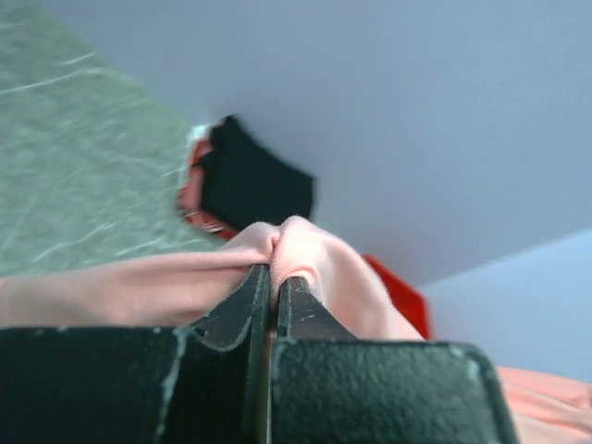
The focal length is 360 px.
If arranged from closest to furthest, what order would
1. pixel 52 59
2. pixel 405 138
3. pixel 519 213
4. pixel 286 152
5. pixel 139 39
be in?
pixel 52 59, pixel 139 39, pixel 405 138, pixel 286 152, pixel 519 213

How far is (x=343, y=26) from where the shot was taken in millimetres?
580

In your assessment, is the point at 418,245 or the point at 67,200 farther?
the point at 418,245

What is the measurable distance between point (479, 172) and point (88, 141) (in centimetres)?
74.5

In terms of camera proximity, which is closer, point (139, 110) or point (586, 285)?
point (139, 110)

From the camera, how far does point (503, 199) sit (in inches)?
31.97

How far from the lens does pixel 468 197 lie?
81.9cm

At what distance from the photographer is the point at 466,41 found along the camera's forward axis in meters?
0.577

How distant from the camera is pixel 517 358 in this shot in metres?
0.825

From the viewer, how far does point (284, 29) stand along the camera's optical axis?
59.2 cm

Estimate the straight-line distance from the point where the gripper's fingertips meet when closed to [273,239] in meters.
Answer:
0.015

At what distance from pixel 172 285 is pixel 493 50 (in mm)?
650

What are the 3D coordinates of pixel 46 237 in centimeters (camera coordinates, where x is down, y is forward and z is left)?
(1.7, 46.6, 32.2)

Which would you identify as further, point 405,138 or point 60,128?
point 405,138

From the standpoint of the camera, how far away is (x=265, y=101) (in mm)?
694

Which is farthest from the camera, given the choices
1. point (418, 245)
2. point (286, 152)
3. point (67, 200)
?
point (418, 245)

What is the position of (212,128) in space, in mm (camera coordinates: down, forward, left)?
(-182, 685, 156)

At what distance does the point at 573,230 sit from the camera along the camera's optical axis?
86.2cm

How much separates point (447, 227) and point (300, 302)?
2.909 feet

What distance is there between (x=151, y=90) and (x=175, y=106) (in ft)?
0.172

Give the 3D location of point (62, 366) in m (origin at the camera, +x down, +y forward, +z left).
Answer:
(0.013, 0.032, 0.021)

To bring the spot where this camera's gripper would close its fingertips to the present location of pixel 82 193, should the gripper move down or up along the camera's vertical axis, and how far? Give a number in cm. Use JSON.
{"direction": "up", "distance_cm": 6.2}

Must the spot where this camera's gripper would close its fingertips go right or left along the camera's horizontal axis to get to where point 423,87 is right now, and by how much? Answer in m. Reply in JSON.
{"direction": "right", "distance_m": 0.235}

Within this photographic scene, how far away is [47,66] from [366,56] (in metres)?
0.517

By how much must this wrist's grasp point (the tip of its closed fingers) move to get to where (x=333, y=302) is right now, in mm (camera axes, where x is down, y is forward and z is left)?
(16, 8, -23)

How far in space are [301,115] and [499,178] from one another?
44.6 cm

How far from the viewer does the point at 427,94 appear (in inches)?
25.61
